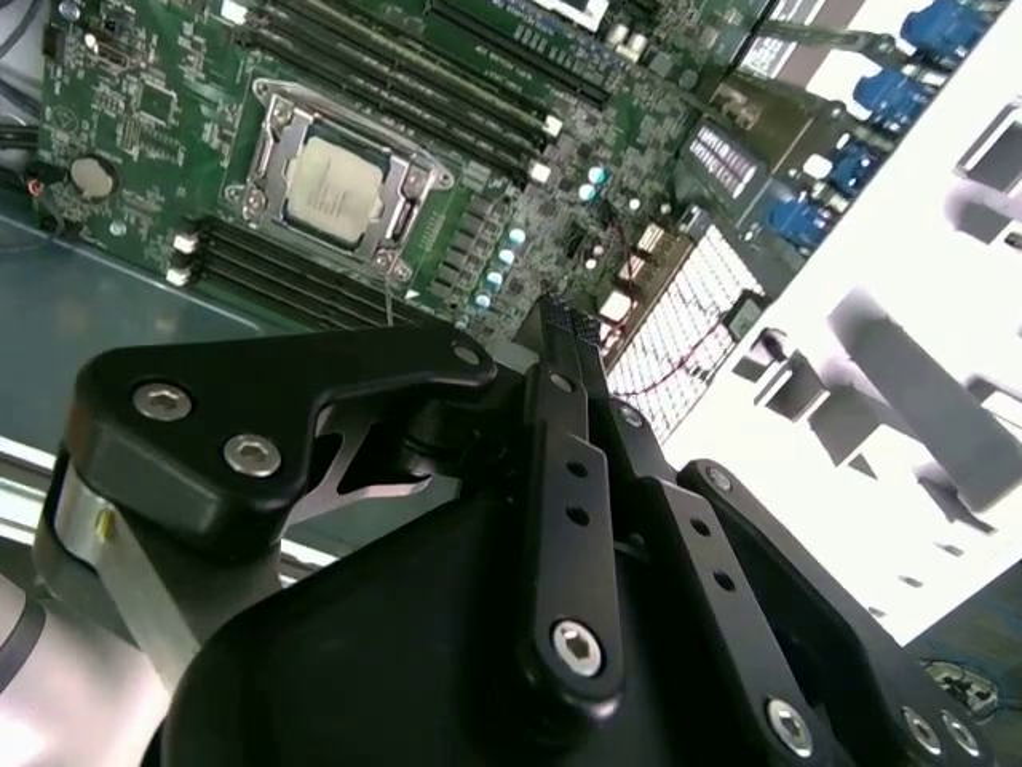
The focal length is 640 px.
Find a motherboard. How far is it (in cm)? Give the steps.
Location: (321, 163)
Edges: (48, 170), (676, 170)
Apparent size = 676 - 48 = 628 px
Actual size ≈ 31.5 cm
Distance = focal length · actual size / apparent size = 640 · 31.5 / 628 = 32.1 cm
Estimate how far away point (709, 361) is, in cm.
21.5
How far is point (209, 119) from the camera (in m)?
0.30
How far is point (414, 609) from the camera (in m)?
0.07
